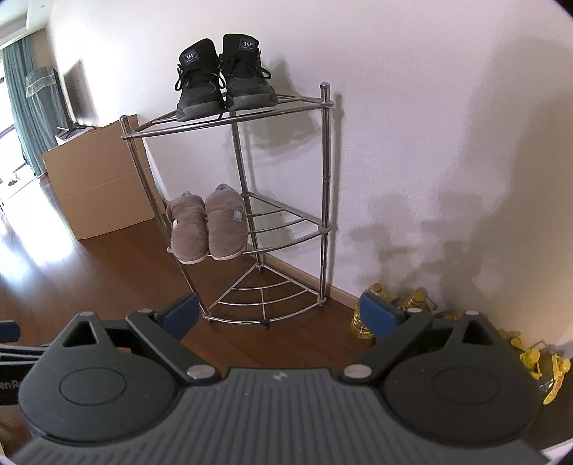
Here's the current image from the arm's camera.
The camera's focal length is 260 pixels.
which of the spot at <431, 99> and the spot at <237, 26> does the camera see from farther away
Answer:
The spot at <237, 26>.
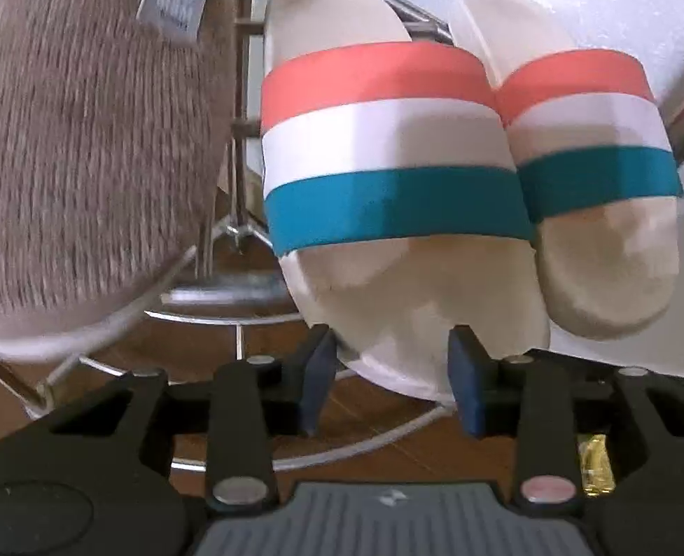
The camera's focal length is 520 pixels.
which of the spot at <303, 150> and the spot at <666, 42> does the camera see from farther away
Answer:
The spot at <666, 42>.
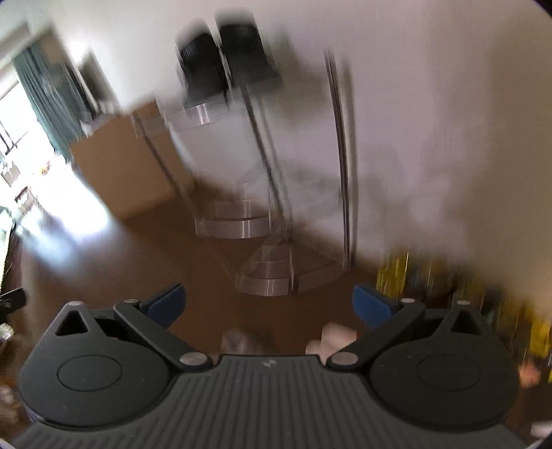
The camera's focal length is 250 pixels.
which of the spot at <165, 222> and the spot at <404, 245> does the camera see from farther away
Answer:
The spot at <165, 222>.
